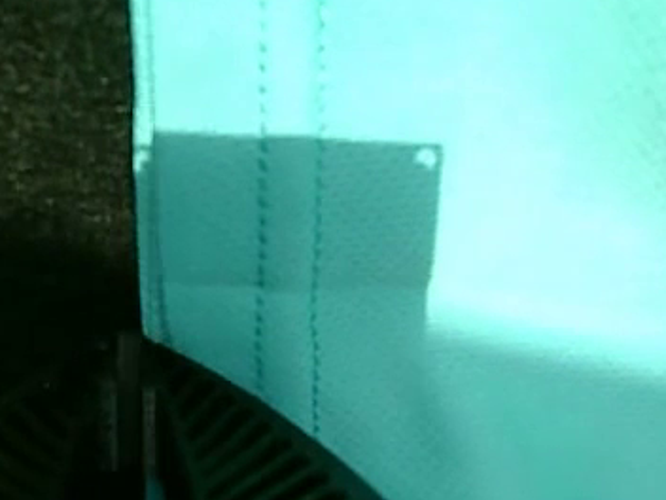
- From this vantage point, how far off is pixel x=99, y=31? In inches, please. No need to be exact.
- 4 inches
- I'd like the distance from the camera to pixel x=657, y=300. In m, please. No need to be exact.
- 0.13 metres
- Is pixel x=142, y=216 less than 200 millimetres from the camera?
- yes
